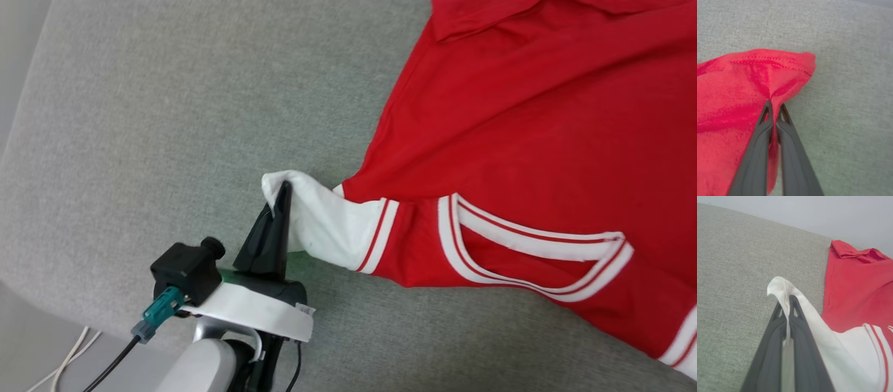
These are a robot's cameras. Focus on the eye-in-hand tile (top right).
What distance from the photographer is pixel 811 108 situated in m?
0.137

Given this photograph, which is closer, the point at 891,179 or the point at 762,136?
the point at 762,136

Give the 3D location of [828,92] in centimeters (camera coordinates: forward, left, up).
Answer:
(14.0, -3.2, 0.6)

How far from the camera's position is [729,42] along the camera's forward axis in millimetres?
143

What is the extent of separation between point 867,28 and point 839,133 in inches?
4.50

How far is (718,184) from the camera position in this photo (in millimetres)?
115

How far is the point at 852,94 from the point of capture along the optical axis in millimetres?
141

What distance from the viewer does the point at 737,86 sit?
0.118m

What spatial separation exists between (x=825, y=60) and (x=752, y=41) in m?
0.083

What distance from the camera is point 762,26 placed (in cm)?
14.7

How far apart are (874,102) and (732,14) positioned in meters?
0.184

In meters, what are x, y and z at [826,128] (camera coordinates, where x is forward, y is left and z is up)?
(0.135, -0.029, -0.029)

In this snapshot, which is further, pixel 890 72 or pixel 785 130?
pixel 890 72

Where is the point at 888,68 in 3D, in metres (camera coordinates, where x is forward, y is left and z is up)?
(0.146, -0.093, 0.030)

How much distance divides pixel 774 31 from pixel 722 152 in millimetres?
141

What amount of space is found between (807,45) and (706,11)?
0.133 m

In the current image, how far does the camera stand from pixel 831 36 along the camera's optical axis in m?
0.149

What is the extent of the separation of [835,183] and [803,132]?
55mm

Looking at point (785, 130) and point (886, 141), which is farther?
point (886, 141)

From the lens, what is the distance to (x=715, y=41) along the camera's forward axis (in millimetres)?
142

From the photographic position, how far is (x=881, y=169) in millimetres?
133
